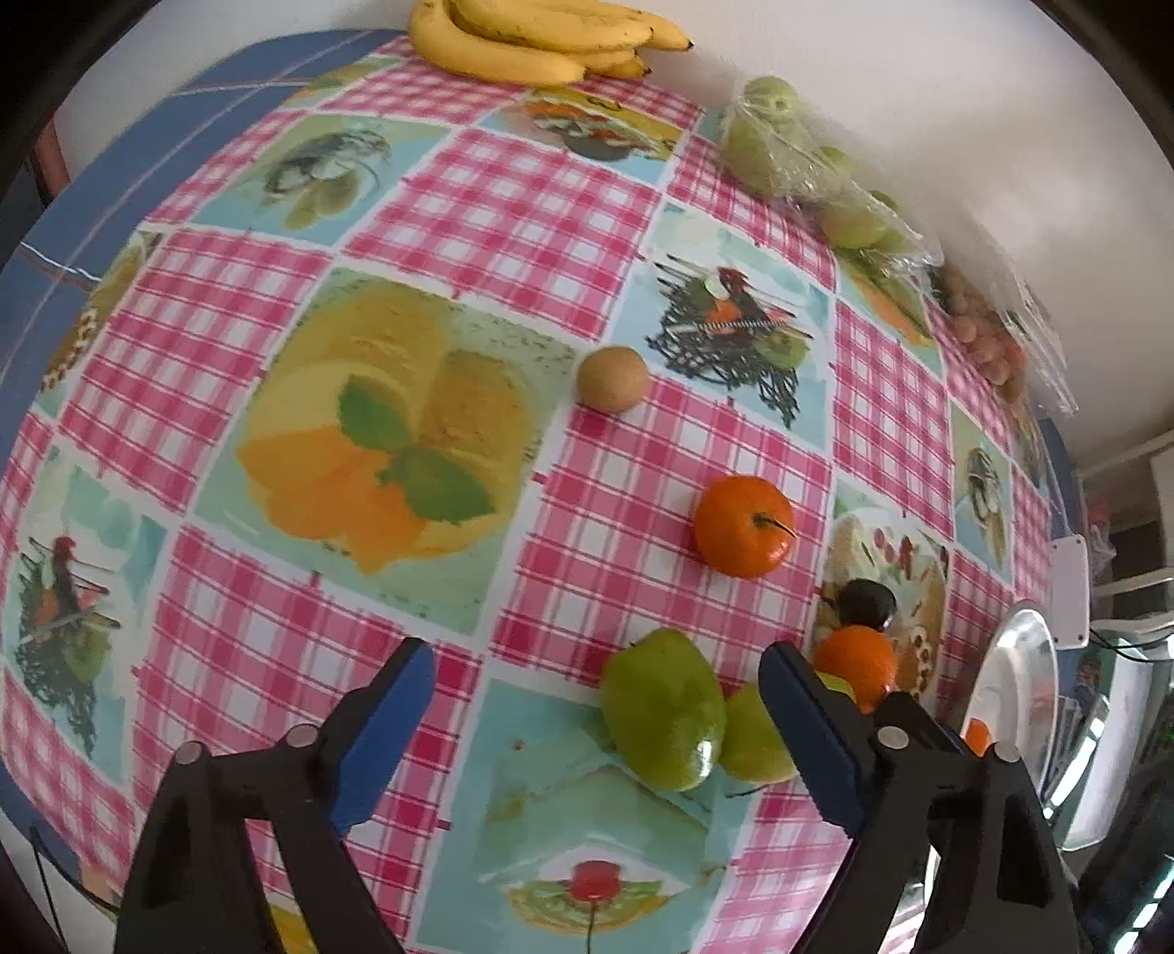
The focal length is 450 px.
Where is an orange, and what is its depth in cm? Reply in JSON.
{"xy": [743, 521], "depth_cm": 14.4}
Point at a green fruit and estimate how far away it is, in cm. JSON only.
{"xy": [662, 707], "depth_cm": 12.0}
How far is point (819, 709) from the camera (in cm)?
7.6
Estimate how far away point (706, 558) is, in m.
0.155
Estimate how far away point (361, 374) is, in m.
0.145
